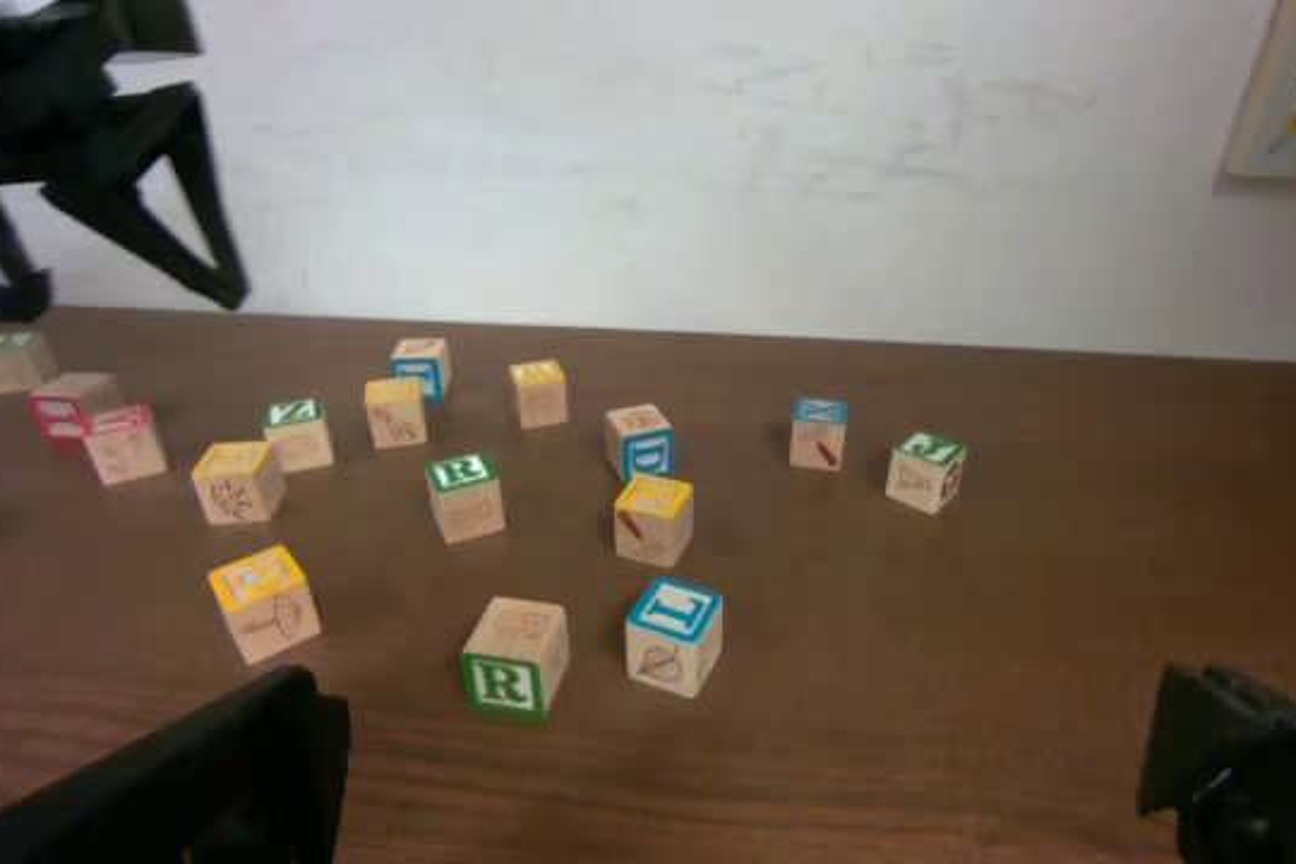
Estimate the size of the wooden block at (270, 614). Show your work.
Physical size: about 4.1 cm
Edge pixels: (248, 558), (285, 650)
Size in pixels = sqrt((285 - 248)^2 + (650 - 558)^2) = 99 px
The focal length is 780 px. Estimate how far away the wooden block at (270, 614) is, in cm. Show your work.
Depth = focal length * physical size / size in pixels = 780 * 4.1 / 99 = 32.3 cm
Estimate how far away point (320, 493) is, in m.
0.422
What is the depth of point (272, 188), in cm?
58.9
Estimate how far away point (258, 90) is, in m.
0.555
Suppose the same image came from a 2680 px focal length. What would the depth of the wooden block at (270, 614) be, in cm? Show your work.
Depth = focal length * physical size / size in pixels = 2680 * 4.1 / 99 = 111.0 cm
